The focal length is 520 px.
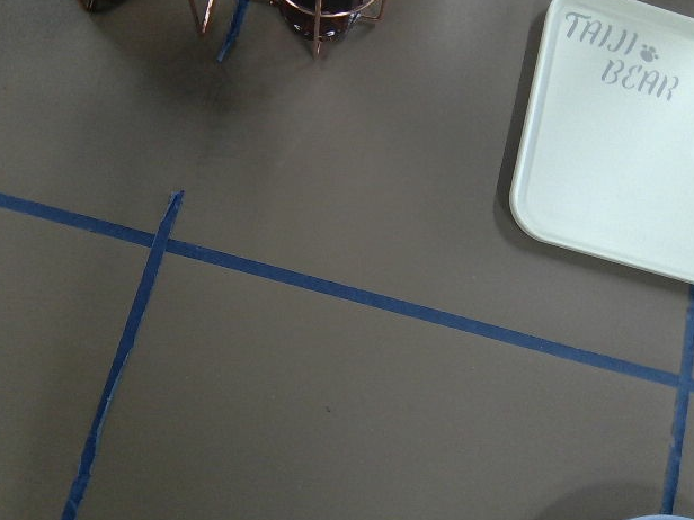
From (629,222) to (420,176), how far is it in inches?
6.51

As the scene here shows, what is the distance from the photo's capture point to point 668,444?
1.247 feet

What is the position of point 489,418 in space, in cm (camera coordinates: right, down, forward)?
(10.1, 11.3, 37.2)

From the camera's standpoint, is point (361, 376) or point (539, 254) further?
point (539, 254)

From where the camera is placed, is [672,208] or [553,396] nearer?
[553,396]

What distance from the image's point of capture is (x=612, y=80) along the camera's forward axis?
425 millimetres

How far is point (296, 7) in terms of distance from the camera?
0.36 meters

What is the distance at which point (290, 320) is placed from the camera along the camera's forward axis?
14.65 inches

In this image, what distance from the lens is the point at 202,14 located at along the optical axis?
1.336ft

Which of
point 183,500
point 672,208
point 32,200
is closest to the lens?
point 183,500

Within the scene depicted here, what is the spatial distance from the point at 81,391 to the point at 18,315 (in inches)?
2.68

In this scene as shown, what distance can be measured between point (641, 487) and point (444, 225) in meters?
0.23

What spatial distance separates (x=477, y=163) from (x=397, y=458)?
0.23 m

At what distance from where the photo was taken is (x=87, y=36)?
396mm

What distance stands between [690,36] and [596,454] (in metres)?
0.35

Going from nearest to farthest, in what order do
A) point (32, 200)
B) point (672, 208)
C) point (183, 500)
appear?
1. point (183, 500)
2. point (32, 200)
3. point (672, 208)

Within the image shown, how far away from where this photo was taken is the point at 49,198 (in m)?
0.37

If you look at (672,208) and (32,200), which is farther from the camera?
(672,208)

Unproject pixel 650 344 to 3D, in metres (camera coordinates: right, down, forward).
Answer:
(0.228, 0.064, 0.392)

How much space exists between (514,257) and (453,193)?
67 millimetres

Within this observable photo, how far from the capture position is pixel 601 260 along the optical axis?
1.312 feet

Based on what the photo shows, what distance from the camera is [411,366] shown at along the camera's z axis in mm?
374

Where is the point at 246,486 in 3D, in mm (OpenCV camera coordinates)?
(-67, 152, 351)
